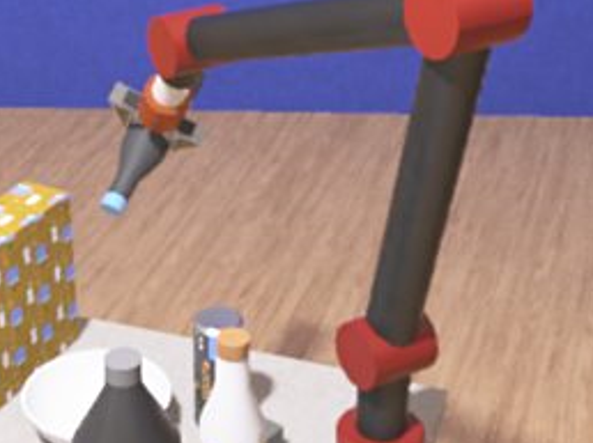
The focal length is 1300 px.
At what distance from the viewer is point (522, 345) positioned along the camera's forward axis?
9.584 ft

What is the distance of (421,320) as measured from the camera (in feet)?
4.27

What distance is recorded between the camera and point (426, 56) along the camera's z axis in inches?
42.28

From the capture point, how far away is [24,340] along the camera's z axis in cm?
143.2

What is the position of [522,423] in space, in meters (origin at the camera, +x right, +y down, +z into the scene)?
(0.451, 0.406, 2.681)

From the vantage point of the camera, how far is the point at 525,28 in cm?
107.4

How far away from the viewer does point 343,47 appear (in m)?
1.19

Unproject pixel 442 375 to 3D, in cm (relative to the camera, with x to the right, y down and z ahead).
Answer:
(30.7, 32.6, 281.4)

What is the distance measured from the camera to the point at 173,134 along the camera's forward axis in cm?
168.4

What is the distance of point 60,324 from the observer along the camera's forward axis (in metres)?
1.50

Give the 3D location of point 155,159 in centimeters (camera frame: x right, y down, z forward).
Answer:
(-18.1, -8.0, 166.1)

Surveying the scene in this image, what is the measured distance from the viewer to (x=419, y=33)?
1074 millimetres
